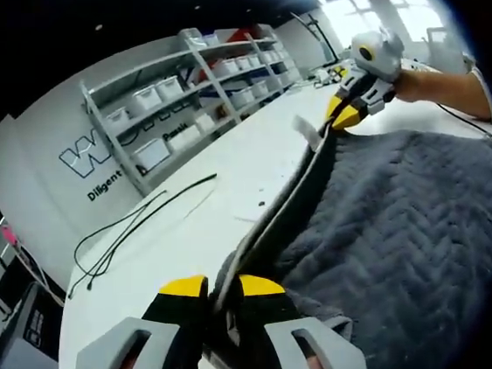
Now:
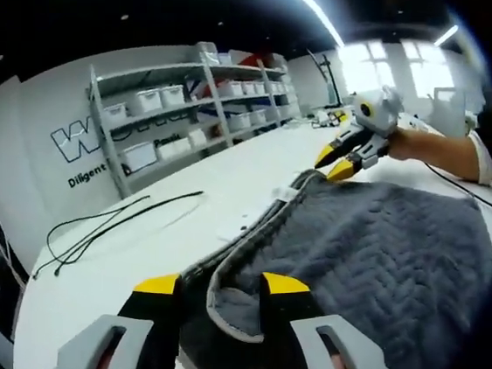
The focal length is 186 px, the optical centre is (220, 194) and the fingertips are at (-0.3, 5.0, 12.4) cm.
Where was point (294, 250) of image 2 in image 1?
[315, 221]
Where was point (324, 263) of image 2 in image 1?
[351, 229]
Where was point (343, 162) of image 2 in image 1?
[348, 109]
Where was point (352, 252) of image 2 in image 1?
[379, 211]
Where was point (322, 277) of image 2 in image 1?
[350, 246]
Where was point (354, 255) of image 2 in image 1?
[382, 215]
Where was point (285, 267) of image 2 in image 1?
[311, 241]
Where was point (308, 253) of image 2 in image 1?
[332, 220]
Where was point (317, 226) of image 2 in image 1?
[338, 188]
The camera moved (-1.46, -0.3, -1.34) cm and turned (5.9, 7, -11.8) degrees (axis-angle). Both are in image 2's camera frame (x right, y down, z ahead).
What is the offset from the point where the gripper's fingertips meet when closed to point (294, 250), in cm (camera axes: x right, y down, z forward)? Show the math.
Same point in image 1: (315, 221)
Lens distortion: too large to triangulate
Estimated depth: about 17.5 cm
Right of the camera: about 7.6 cm
Down from the camera: about 5.8 cm
Offset = (right, down, depth) - fingertips = (7.6, 5.8, 17.5) - (-0.3, 5.0, 12.4) = (7.9, 0.8, 5.1) cm
Between the fingers? no
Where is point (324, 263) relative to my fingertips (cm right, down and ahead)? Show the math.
Same point in image 1: (351, 229)
Lens distortion: too large to triangulate
Estimated depth: about 14.0 cm
Right of the camera: about 9.4 cm
Down from the camera: about 6.3 cm
Offset = (right, down, depth) - fingertips = (9.4, 6.3, 14.0) - (-0.3, 5.0, 12.4) = (9.7, 1.3, 1.6) cm
Between the fingers? no
